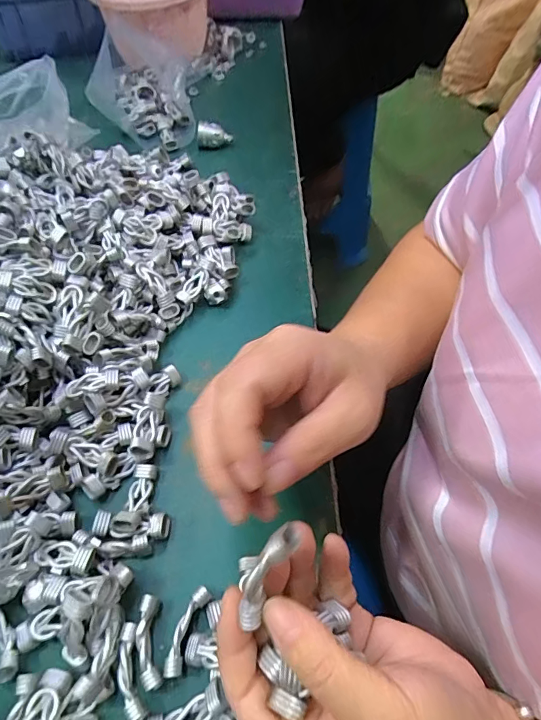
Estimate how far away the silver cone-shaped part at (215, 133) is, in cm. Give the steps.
Edges: (196, 137), (233, 137)
Physical size ≈ 3.8 cm
Size in the image = 233 - 196 = 37 px
Focal length ≈ 440 px
Depth = focal length · physical size / size in the image = 440 · 3.8 / 37 = 45.2 cm
